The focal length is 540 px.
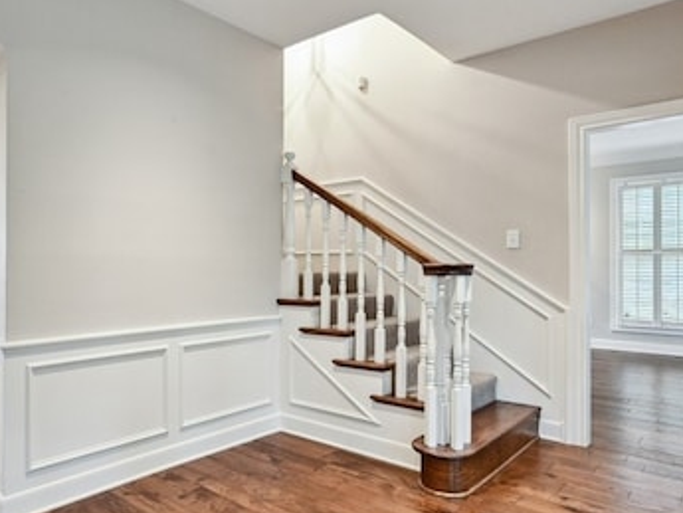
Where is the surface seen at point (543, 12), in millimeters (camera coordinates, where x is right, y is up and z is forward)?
(1153, 1429, 3318)

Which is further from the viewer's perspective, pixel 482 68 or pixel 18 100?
pixel 482 68

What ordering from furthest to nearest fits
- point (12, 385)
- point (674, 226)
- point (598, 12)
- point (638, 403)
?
point (674, 226) → point (638, 403) → point (598, 12) → point (12, 385)

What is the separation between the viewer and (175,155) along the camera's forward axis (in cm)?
294

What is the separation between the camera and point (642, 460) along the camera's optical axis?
3.28 m

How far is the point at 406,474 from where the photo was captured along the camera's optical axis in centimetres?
292

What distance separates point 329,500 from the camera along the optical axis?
2566 millimetres

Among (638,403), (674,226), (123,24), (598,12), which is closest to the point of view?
(123,24)

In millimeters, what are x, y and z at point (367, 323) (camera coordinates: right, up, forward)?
(142, -442, 3546)

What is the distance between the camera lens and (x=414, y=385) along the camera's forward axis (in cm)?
333

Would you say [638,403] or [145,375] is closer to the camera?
[145,375]

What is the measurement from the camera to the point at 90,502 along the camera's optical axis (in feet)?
7.93

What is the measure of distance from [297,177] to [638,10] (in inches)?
87.4

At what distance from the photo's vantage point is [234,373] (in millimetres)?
3288

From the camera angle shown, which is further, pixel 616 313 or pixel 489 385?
pixel 616 313

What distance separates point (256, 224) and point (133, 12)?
142cm

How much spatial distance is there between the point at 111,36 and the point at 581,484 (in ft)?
10.9

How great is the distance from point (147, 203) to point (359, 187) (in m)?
2.04

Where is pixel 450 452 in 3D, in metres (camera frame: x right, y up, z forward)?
(0.51, -0.96, 2.69)

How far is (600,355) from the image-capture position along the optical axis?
707cm

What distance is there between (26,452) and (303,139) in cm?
342

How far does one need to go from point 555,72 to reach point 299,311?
7.38ft

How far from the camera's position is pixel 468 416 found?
2.78 metres
